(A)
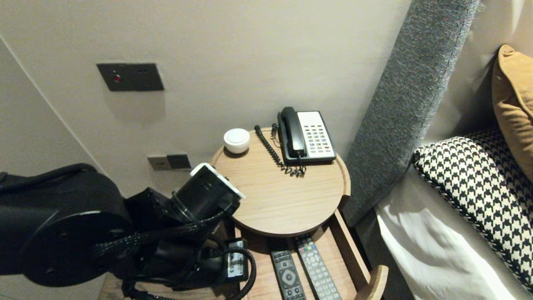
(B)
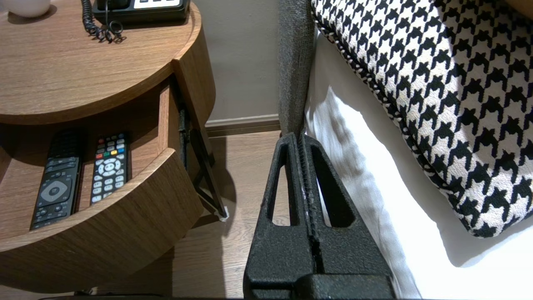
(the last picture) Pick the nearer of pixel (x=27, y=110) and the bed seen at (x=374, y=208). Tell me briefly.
Looks like the bed seen at (x=374, y=208).
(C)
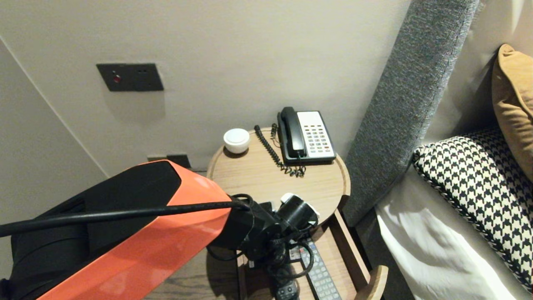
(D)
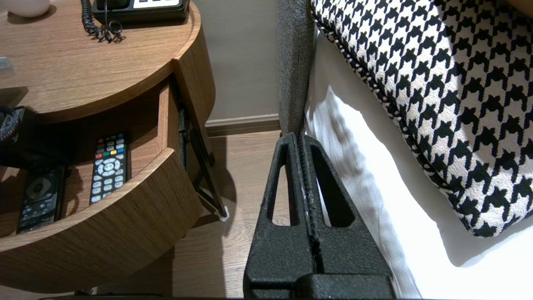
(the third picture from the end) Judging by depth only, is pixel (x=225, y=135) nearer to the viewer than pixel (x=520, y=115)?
no
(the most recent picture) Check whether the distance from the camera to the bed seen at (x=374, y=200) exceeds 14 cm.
yes
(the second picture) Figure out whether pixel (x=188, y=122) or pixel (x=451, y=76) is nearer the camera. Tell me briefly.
Closer: pixel (x=451, y=76)
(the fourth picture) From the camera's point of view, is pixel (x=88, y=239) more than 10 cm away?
yes
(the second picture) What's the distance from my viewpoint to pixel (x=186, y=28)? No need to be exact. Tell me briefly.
Roughly 45 cm from the viewpoint.
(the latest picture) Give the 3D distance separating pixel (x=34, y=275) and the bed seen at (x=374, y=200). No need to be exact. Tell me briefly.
Estimated: 35 cm.
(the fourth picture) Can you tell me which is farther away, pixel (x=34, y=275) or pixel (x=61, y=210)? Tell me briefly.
Pixel (x=61, y=210), by depth.
